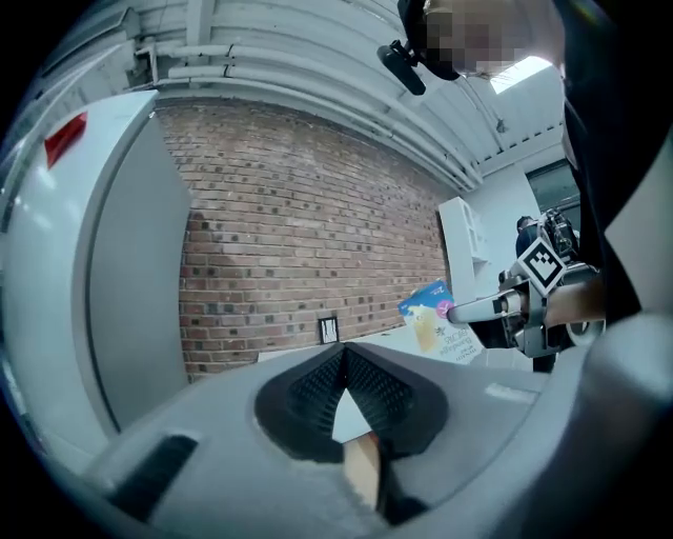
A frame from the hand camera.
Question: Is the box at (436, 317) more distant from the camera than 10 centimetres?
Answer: yes

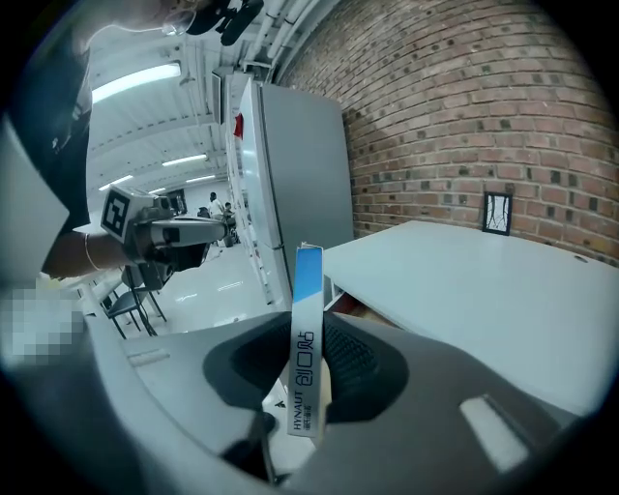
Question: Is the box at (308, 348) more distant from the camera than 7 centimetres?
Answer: yes

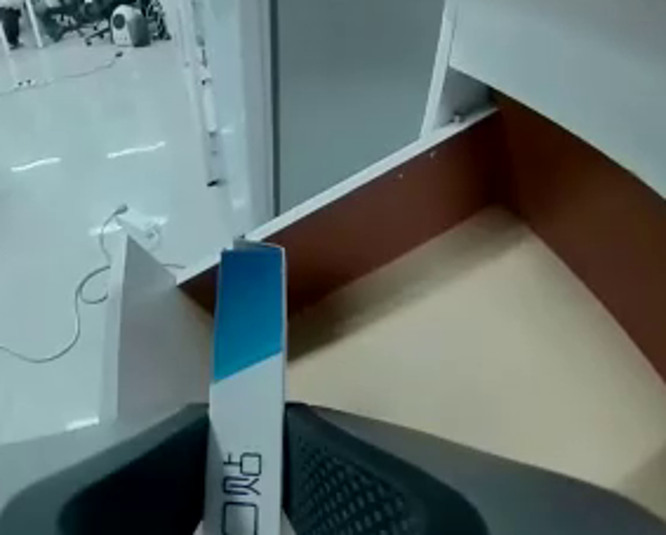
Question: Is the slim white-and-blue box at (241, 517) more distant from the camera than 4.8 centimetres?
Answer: yes

